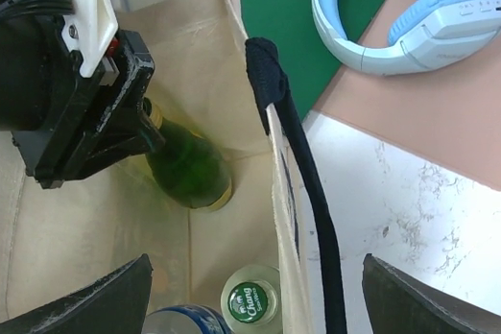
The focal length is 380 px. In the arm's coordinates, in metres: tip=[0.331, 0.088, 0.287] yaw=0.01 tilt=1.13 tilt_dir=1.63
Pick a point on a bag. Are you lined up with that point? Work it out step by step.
Bag: at (38, 244)
Where the gripper would land if it went straight down: (276, 289)
Offset right in the image ~ -0.138 m
Offset up in the image ~ 0.024 m
Image right, in the arm's axes = (cos(yaw), sin(yaw)) = (cos(0.01), sin(0.01)) = (1.000, 0.010)
Image up, in the arm's axes = (-sin(yaw), cos(yaw)) = (-0.010, 1.000)
Move = offset right * image right + offset up * image up = -0.138 * (1.000, 0.010) + 0.024 * (-0.010, 1.000) = (-0.138, 0.023) m
New position = tip + move = (0.331, 0.088) + (-0.138, 0.023) = (0.193, 0.111) m
Length of the move = sqrt((-0.138)**2 + 0.023**2) = 0.140 m
Lined up (within 0.02 m)? 0.140 >= 0.02, so no
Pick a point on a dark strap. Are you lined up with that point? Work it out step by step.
Dark strap: at (267, 76)
Where the gripper would land if it went straight down: (276, 289)
Offset right in the image ~ 0.005 m (measured parallel to the ground, though from here the point appears left of the landing spot)
Offset up in the image ~ 0.091 m
Image right, in the arm's axes = (cos(yaw), sin(yaw)) = (cos(0.01), sin(0.01)) = (1.000, 0.010)
Image up, in the arm's axes = (-sin(yaw), cos(yaw)) = (-0.010, 1.000)
Move = offset right * image right + offset up * image up = 0.005 * (1.000, 0.010) + 0.091 * (-0.010, 1.000) = (0.004, 0.091) m
New position = tip + move = (0.331, 0.088) + (0.004, 0.091) = (0.335, 0.179) m
Length of the move = sqrt(0.004**2 + 0.091**2) = 0.091 m
Lined up (within 0.02 m)? 0.091 >= 0.02, so no
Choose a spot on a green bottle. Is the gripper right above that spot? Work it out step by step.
Green bottle: at (190, 169)
Where the gripper would land if it went straight down: (276, 289)
Offset right in the image ~ -0.077 m
Offset up in the image ~ 0.110 m
Image right, in the arm's axes = (cos(yaw), sin(yaw)) = (cos(0.01), sin(0.01)) = (1.000, 0.010)
Image up, in the arm's axes = (-sin(yaw), cos(yaw)) = (-0.010, 1.000)
Move = offset right * image right + offset up * image up = -0.077 * (1.000, 0.010) + 0.110 * (-0.010, 1.000) = (-0.078, 0.109) m
New position = tip + move = (0.331, 0.088) + (-0.078, 0.109) = (0.253, 0.197) m
Length of the move = sqrt((-0.078)**2 + 0.109**2) = 0.134 m
Lined up (within 0.02 m)? 0.134 >= 0.02, so no
